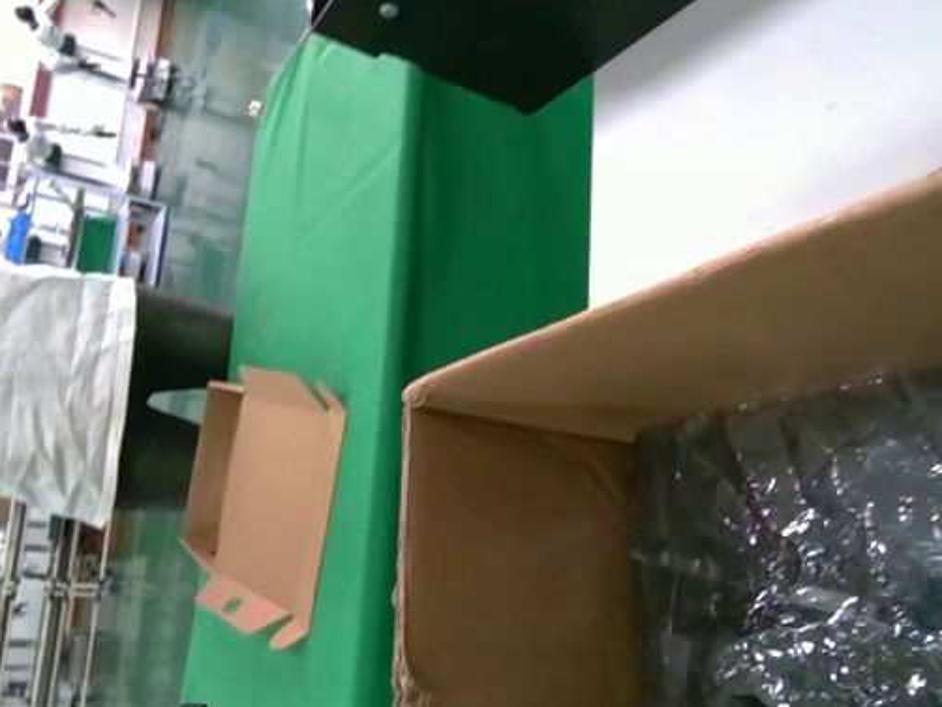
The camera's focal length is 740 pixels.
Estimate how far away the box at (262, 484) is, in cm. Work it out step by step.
Physical size ≈ 29.7 cm
Edge pixels: (238, 628), (282, 373)
Size in the image = √((282 - 238)² + (628 - 373)²) = 259 px
Depth = focal length · physical size / size in the image = 740 · 29.7 / 259 = 84.9 cm
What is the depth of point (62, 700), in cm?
669.0
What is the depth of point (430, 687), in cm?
25.8
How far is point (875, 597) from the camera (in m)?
0.216
